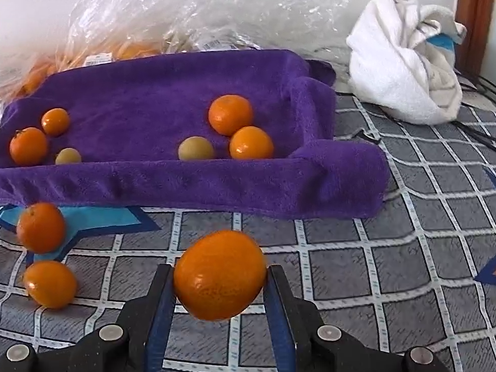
Looking at this photo, what's the depth of the tangerine at pixel x=220, y=274? No need to be exact. In camera coordinates, the tangerine at pixel x=220, y=274 has a depth of 10 cm.
The purple towel-lined tray and the white cloth: which is further from the camera? Measured from the camera, the farther of the purple towel-lined tray and the white cloth is the purple towel-lined tray.
Is the breadth of the tangerine at pixel x=220, y=274 smaller than 8.1 cm? Answer yes or no. Yes.
